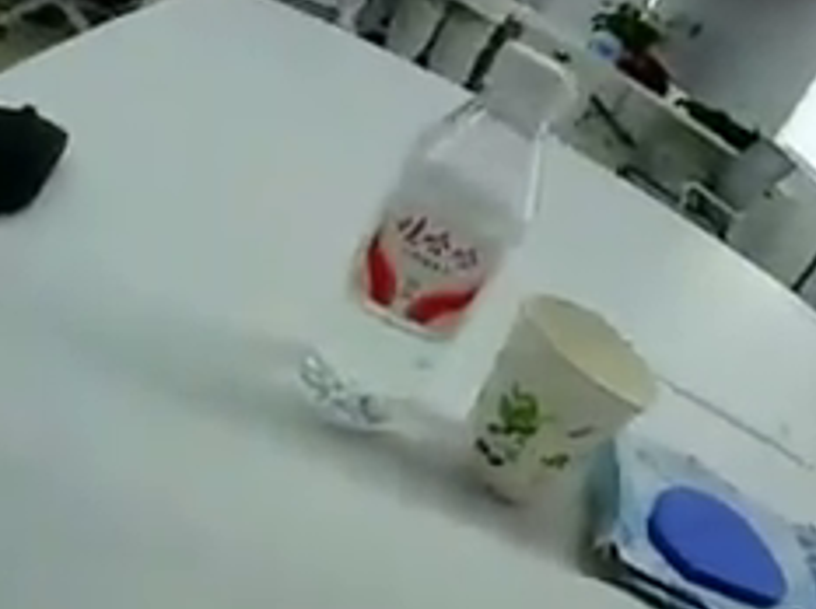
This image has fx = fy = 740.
**Suppose the frame were flipped horizontally; would the paper cup seen at (569, 383) then be rightward of the blue lid seen at (702, 533)? Return JSON.**
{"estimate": "yes"}

**Turning the picture 90 degrees anticlockwise into portrait, which half would hold the paper cup seen at (569, 383), the bottom or top? Return JSON.**
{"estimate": "top"}

**Suppose a toy car drives from the blue lid seen at (702, 533) straight to the photo's right side. Does it have to cross the middle of the photo? Return JSON.**
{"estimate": "no"}

